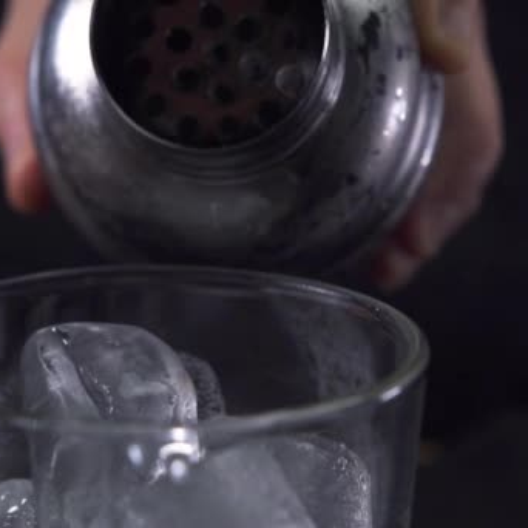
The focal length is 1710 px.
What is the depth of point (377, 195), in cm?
31.4
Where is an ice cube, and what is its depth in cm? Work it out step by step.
Location: (105, 375)
Endpoints: (22, 360), (195, 391)
Apparent size = sqrt((195 - 22)^2 + (391 - 360)^2) = 176 px
Actual size: about 2.9 cm
Distance from the camera = focal length * actual size / apparent size = 1710 * 2.9 / 176 = 28.2 cm
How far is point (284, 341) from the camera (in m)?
0.30
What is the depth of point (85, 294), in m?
0.30
